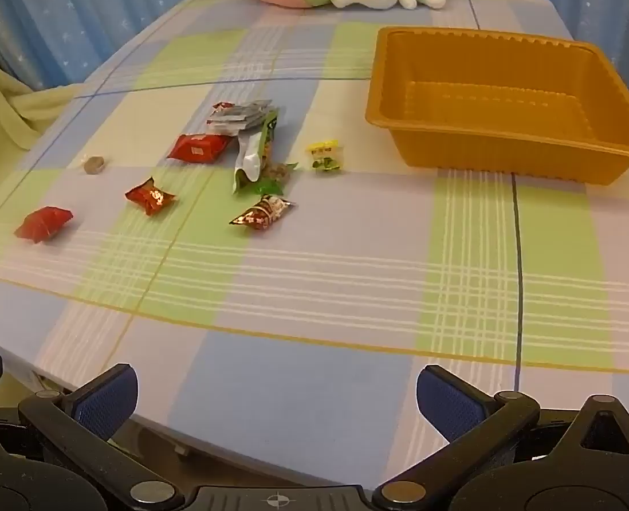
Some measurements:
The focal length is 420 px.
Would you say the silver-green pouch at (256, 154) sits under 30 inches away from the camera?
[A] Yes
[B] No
[A]
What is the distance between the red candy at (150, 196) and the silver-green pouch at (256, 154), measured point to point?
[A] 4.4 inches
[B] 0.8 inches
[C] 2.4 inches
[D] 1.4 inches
[A]
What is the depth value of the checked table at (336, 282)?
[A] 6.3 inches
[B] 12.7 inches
[B]
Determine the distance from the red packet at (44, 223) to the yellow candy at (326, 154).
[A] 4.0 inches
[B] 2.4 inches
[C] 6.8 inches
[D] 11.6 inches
[D]
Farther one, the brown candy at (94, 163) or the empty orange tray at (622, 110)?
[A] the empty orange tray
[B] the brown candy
[B]
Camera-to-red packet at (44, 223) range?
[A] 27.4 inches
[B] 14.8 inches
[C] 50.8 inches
[B]
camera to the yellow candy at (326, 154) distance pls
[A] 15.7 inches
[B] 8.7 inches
[A]
